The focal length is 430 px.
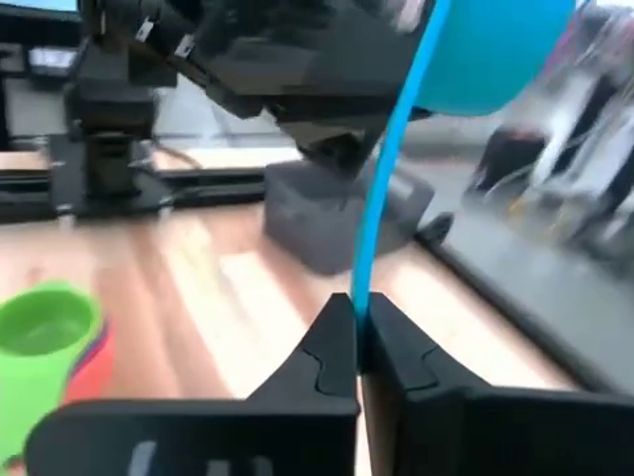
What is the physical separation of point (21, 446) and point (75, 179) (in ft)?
1.822

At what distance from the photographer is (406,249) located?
60.2 centimetres

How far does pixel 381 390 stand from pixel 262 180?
59.7cm

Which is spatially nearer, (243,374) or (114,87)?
(243,374)

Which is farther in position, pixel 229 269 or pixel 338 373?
pixel 229 269

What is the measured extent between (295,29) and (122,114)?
1.164 ft

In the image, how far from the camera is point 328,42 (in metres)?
0.156

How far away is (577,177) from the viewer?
3.424 m

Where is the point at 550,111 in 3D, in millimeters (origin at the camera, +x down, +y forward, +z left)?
(-1050, 3605, -1938)

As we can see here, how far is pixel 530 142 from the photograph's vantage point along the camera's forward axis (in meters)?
3.569

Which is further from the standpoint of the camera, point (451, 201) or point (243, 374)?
point (451, 201)

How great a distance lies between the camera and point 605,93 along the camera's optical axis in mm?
3232

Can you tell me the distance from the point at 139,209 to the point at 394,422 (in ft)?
1.634

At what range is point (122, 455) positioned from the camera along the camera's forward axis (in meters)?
0.035

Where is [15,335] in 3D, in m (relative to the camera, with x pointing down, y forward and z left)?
(0.061, 0.262, 0.190)

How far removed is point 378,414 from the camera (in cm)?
8.0

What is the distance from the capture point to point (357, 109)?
168 millimetres
